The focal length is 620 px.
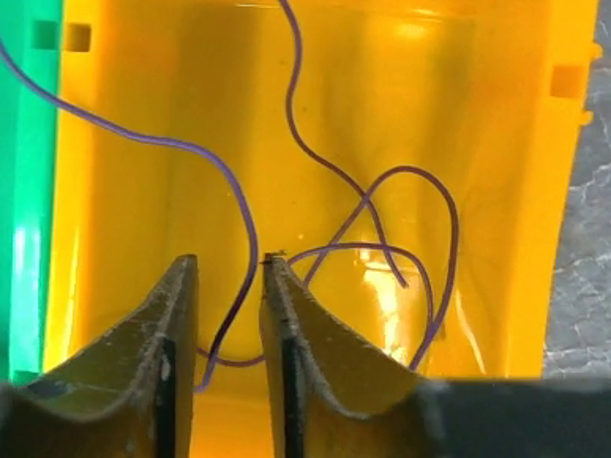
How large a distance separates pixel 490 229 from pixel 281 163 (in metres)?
0.080

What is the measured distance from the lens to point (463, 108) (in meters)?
0.213

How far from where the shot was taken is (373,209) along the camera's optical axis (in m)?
0.220

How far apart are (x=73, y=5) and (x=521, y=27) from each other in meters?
0.107

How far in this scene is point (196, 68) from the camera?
0.702ft

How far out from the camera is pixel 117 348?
90 mm

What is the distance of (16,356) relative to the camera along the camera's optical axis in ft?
0.507

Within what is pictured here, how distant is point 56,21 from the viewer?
0.141 meters

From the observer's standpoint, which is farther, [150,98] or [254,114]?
[254,114]

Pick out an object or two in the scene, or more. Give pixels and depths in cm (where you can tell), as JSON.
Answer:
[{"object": "yellow bin", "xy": [493, 54], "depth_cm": 18.5}, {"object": "single purple wire", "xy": [453, 231]}]

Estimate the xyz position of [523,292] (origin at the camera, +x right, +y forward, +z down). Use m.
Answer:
(0.049, 0.148, 0.014)

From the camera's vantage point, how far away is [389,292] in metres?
0.225

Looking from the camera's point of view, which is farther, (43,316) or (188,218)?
(188,218)

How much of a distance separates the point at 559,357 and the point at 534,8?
13.2 cm

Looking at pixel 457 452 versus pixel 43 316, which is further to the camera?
pixel 43 316

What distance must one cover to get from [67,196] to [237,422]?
11.3 cm

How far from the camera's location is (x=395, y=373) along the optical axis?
0.083 meters

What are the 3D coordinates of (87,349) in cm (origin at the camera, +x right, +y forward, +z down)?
(-3.2, 8.9, 1.8)
